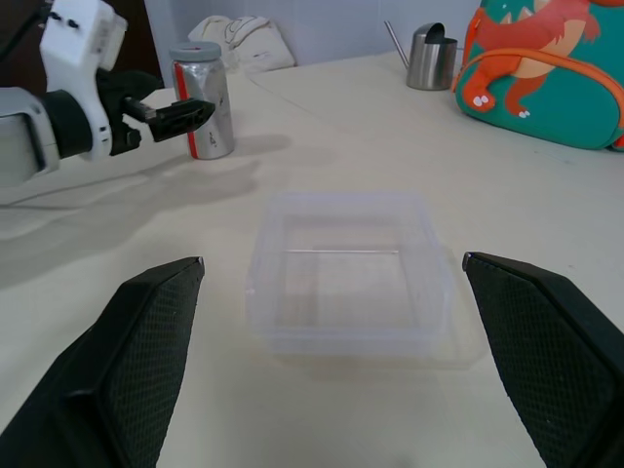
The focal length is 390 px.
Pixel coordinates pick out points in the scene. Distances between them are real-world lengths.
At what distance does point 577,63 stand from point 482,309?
471mm

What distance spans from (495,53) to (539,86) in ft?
0.257

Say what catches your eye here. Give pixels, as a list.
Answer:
- box (346,201)

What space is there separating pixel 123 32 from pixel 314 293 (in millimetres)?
252

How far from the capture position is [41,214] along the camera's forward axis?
1.184ft

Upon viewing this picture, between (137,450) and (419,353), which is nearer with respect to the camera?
(137,450)

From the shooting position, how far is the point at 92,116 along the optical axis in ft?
1.009

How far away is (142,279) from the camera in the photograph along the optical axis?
80 mm

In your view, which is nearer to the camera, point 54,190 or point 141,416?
point 141,416

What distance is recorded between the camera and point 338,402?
201mm

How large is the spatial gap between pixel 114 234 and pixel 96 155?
0.069 metres

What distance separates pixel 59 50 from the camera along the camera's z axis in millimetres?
289

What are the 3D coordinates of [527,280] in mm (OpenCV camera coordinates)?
(47, 10, 77)

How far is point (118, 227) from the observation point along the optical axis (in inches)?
13.41

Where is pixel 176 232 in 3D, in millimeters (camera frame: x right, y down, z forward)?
(-105, 2, 333)

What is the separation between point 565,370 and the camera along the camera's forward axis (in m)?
0.065

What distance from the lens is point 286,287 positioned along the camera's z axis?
273 mm
